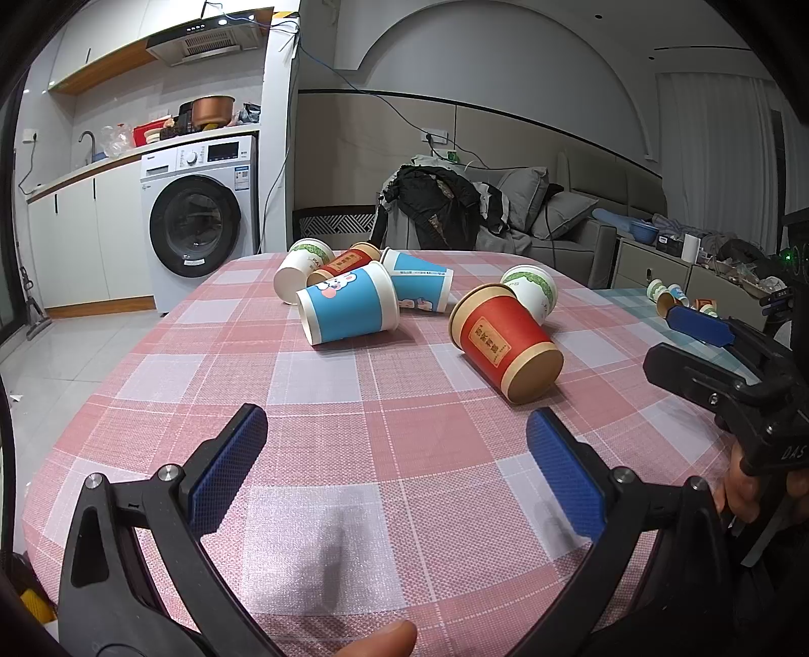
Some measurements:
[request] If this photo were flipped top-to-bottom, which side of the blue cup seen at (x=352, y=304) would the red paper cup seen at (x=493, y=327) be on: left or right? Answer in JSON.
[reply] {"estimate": "right"}
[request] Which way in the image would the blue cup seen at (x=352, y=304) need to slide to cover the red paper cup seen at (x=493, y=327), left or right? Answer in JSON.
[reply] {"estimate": "right"}
